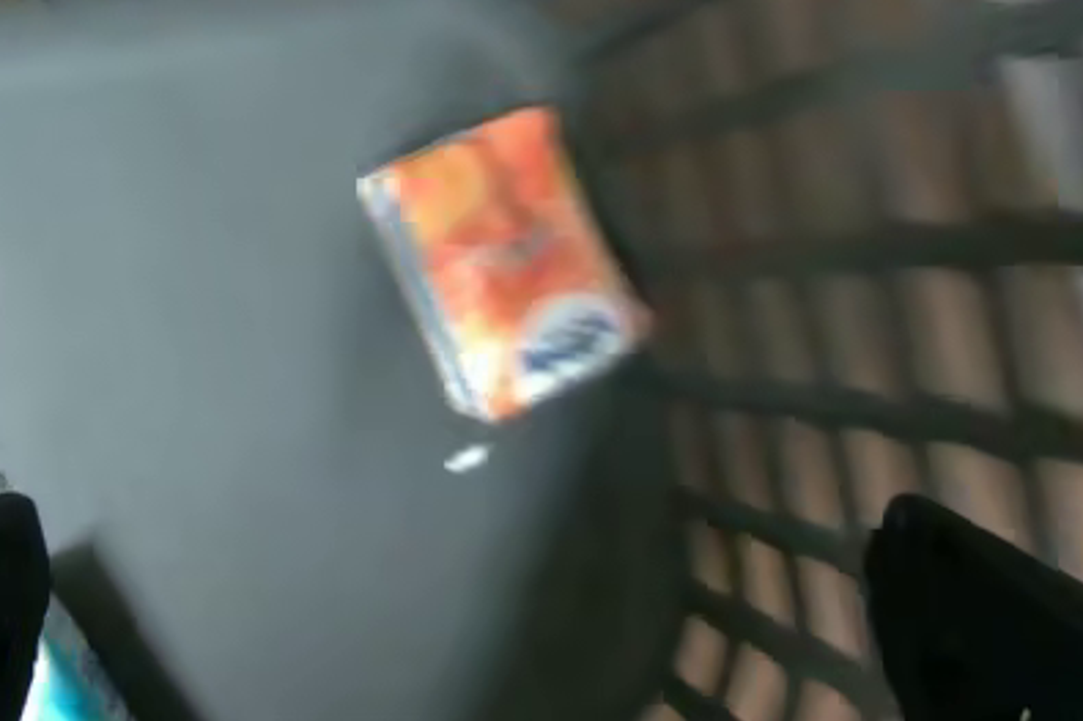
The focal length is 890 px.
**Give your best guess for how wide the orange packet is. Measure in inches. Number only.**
2.2

